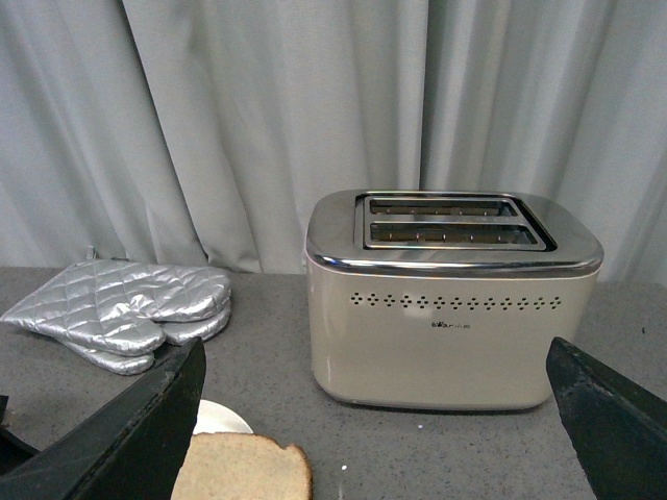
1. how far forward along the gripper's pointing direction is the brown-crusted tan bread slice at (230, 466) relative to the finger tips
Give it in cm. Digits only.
13.7
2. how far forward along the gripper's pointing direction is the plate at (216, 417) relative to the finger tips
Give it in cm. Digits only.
19.2
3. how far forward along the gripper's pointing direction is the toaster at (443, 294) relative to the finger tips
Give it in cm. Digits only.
19.5
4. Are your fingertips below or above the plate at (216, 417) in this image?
above
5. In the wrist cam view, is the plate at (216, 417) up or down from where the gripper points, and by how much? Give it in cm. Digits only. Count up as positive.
-26.8
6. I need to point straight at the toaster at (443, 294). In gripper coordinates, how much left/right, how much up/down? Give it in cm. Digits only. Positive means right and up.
(+7.9, -12.3)
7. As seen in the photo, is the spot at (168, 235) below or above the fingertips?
above
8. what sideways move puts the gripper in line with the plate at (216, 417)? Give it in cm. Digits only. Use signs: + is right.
-12.3
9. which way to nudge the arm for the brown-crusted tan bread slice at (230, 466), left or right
left
